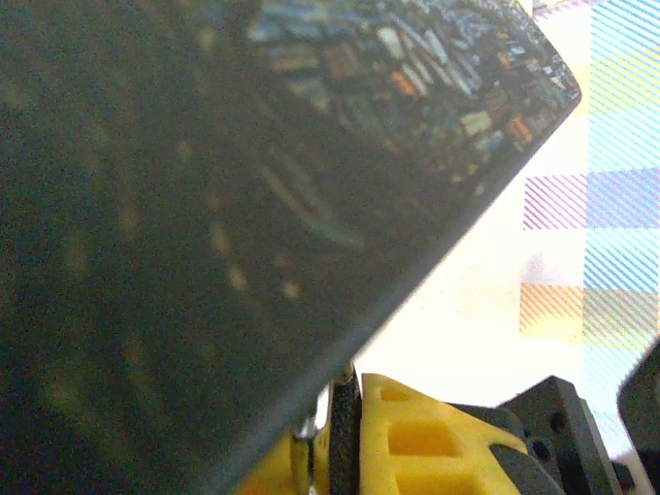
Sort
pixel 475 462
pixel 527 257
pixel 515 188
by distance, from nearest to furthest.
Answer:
pixel 475 462, pixel 515 188, pixel 527 257

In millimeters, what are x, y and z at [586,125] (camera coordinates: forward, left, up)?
(622, -407, 192)

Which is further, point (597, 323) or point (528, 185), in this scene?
point (528, 185)

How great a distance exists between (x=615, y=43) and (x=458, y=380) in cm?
57.8

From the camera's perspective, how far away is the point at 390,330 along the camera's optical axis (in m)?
0.28

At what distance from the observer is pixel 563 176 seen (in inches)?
24.97

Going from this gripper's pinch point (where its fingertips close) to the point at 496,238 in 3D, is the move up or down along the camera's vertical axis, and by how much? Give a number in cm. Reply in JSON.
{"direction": "up", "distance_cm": 4.7}

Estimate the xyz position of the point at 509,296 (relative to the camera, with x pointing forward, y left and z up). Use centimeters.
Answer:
(55.0, -25.4, -6.5)

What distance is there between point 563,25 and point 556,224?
12.90 inches

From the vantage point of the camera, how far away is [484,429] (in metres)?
0.07

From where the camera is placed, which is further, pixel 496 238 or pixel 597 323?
pixel 597 323

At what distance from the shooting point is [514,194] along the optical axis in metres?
0.56

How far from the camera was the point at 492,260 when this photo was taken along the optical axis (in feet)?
1.57

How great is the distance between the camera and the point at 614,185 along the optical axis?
59.3cm

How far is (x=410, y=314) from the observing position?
0.31 m

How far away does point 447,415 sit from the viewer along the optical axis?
7.1 cm

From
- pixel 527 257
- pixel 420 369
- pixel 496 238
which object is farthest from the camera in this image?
pixel 527 257

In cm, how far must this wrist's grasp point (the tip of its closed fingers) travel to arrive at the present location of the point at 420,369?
25.4

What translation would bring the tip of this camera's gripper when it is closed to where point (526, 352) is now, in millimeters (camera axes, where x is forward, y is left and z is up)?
(548, -322, -130)

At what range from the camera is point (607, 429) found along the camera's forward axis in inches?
22.41

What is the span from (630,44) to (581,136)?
0.14 metres

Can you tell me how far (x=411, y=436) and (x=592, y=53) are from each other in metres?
0.77

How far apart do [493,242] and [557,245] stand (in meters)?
0.22

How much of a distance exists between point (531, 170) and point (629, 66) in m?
0.19

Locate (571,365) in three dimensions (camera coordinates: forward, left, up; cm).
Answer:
(60.2, -37.2, -17.5)

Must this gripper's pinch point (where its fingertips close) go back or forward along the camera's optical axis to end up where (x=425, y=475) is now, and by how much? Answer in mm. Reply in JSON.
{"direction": "back", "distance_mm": 36}

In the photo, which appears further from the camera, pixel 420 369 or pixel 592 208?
pixel 592 208
